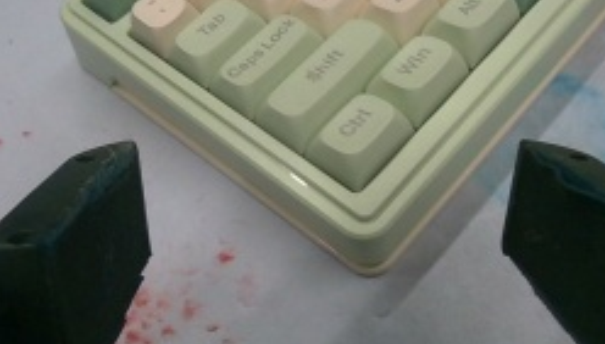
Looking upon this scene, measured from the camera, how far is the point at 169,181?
0.563 ft

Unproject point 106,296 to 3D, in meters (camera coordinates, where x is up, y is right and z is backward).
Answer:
(-0.021, -0.033, -0.087)

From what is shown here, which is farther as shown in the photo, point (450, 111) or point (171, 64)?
point (171, 64)

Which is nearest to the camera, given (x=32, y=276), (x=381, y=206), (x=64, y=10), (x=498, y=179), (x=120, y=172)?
(x=32, y=276)

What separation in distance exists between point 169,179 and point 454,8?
0.099 meters

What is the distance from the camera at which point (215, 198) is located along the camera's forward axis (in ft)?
0.538

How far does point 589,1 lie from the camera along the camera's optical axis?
0.149 meters

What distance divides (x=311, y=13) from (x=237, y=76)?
2.9cm

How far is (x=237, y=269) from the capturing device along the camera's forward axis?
14.9 centimetres

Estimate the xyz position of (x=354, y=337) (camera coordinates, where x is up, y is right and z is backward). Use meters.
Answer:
(-0.042, 0.013, -0.131)

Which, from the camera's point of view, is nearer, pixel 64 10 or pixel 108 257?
pixel 108 257

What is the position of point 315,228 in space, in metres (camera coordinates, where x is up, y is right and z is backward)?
(-0.015, 0.003, -0.139)

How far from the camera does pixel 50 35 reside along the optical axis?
228 mm

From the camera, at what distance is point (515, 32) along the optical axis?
0.145 m

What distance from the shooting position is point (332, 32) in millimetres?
154

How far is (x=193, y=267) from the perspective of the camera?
152 mm

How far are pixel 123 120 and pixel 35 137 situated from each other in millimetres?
35

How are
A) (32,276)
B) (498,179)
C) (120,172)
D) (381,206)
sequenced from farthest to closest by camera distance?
(498,179) → (381,206) → (120,172) → (32,276)

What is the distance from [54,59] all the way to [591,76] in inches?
7.75

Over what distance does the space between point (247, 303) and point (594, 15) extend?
0.427 feet

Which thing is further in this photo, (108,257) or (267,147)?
(267,147)

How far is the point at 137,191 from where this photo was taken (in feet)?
0.339

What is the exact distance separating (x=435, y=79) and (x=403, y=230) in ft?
0.127
